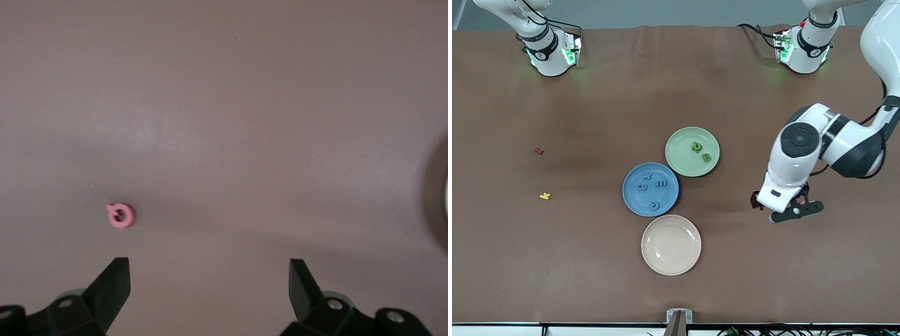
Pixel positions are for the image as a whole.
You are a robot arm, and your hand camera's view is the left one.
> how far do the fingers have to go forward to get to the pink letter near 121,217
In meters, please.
About 0.203 meters along the axis.
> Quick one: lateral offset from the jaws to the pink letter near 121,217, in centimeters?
That's 13.3 centimeters to the left.
